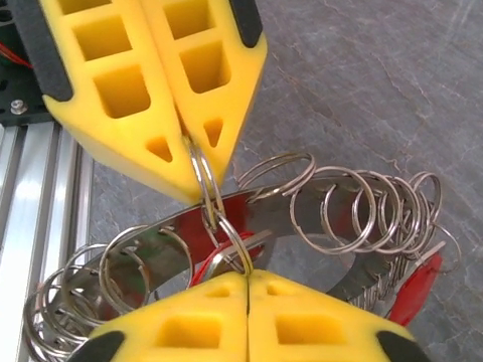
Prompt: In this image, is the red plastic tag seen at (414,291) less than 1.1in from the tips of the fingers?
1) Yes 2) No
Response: 2

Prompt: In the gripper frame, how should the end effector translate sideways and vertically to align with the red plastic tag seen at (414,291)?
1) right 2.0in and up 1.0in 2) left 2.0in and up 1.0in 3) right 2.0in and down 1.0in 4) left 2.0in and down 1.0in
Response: 3

